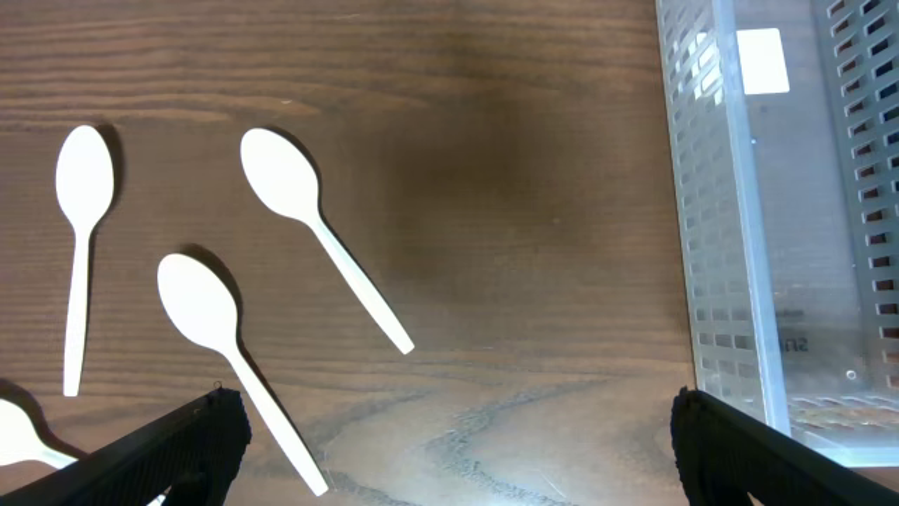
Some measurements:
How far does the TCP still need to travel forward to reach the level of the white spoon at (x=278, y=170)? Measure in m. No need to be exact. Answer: Close to 0.22 metres.
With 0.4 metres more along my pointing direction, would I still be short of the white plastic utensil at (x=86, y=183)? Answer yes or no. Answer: no
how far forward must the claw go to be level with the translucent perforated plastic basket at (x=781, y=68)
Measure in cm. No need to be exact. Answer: Roughly 25 centimetres.
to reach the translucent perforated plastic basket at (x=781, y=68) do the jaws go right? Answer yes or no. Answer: yes
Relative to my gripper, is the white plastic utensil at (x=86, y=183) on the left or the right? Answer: It's left for the white plastic utensil at (x=86, y=183).
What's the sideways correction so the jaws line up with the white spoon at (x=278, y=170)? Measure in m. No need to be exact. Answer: I'd say 0.11 metres left.
